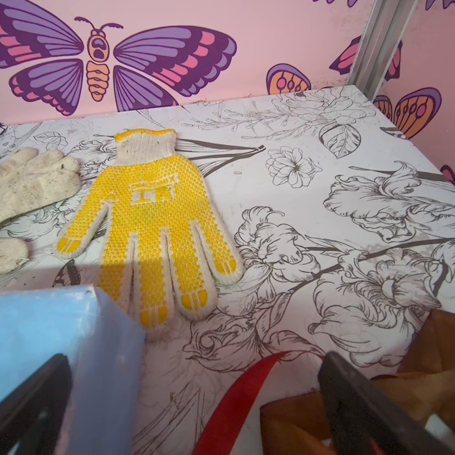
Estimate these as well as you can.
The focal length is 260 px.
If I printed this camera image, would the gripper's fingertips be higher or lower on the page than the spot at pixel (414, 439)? Higher.
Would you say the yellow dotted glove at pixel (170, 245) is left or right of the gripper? Left.
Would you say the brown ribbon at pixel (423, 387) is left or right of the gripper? Right.
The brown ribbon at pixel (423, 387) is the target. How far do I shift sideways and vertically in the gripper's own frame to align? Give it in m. 0.121 meters right and 0.045 meters down.
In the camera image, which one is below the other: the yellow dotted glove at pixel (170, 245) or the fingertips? The fingertips.
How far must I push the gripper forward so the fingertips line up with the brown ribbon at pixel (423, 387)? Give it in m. 0.023 meters.
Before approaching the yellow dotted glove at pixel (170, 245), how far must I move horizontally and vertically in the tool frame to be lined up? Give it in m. 0.021 meters left and 0.026 meters down.
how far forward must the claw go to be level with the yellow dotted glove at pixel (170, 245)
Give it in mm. 126 millimeters.
